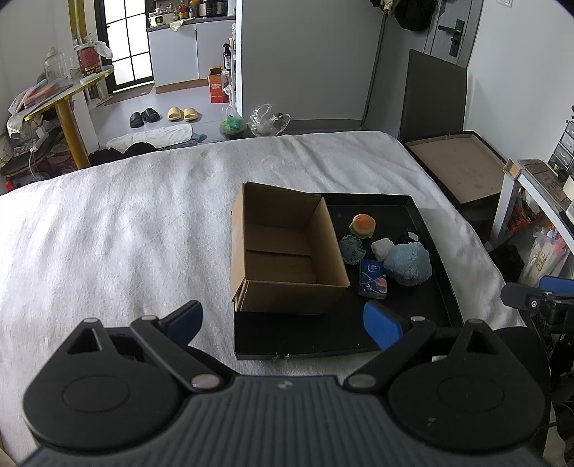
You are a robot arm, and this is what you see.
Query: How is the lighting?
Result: Bright and fairly even
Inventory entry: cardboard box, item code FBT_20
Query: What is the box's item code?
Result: The box's item code is FBT_20.
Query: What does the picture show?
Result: An open cardboard box and several small soft-looking objects sit on a black surface on a white-covered table, with dark gripper parts in the foreground.
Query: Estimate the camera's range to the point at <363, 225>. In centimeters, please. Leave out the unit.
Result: 48.5
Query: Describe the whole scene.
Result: A white-covered table holds a black surface with an open cardboard box and a few small, mostly grey objects beside it. Large black gripper parts fill the bottom of the view, and a brown-lined black tray sits at the upper right. Behind the table are footwear on the floor, plastic bags and pale grey panels.
